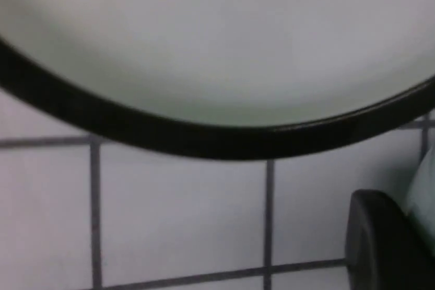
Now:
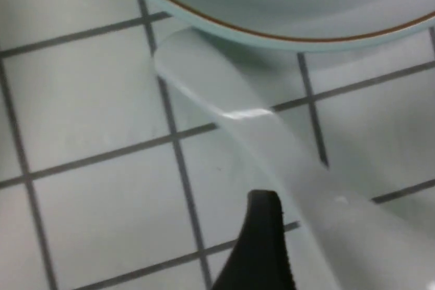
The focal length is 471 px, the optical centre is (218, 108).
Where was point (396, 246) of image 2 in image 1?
out of view
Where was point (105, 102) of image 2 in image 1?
out of view
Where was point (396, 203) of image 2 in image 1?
out of view
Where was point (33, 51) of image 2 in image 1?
out of view
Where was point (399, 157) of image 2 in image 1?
out of view
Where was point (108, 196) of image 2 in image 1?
out of view
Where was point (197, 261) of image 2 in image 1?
out of view
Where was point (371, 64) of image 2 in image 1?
out of view
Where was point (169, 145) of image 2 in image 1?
out of view
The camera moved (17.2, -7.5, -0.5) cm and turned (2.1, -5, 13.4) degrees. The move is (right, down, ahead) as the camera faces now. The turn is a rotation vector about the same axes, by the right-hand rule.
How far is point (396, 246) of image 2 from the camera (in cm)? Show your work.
Match in image 1: out of view, so can't triangulate
Depth by eye ≈ 15.9 cm
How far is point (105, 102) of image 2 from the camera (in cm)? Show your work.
Match in image 1: out of view, so can't triangulate
Depth by eye ≈ 14.6 cm
